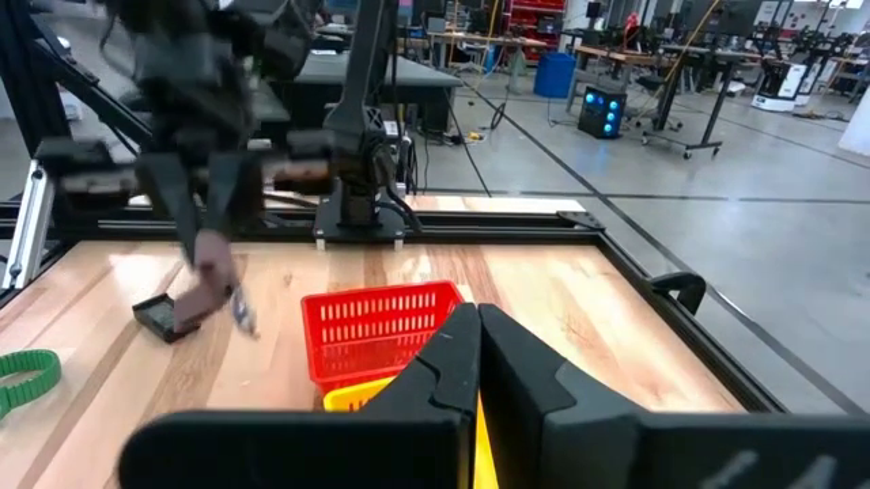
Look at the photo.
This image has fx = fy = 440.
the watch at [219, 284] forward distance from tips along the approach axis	15.3 cm
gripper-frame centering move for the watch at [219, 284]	left by 14.6 cm; down by 6.3 cm
